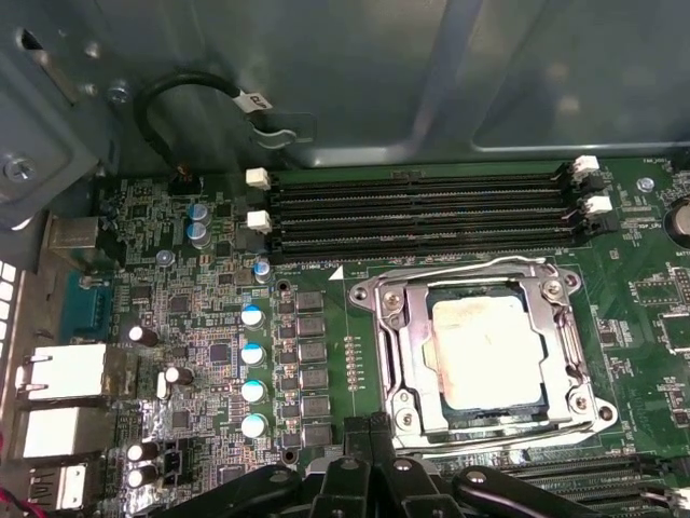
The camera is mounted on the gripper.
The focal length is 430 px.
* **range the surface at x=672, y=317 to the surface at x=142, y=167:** 242 millimetres.
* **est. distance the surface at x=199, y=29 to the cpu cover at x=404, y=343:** 131 millimetres.
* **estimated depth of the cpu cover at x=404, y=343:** 170 millimetres.
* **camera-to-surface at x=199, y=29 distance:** 130 millimetres.
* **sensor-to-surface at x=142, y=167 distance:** 187 millimetres.
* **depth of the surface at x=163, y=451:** 149 millimetres.
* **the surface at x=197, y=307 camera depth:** 176 millimetres.
